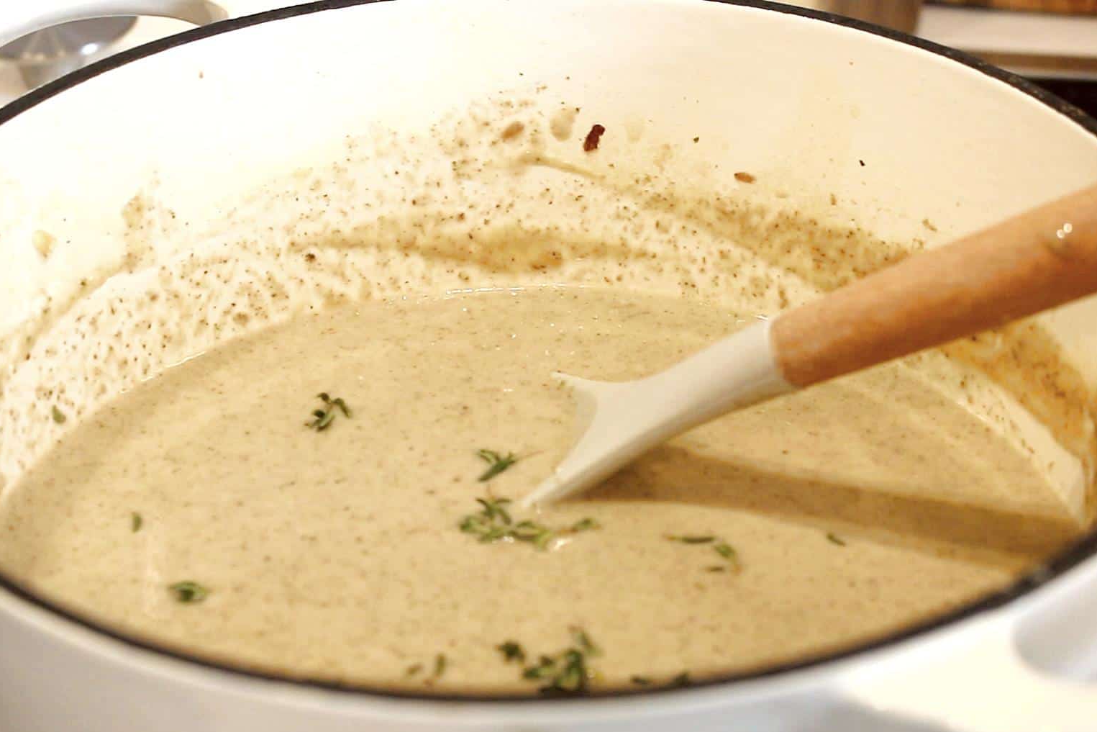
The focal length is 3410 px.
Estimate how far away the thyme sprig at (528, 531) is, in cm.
67.9
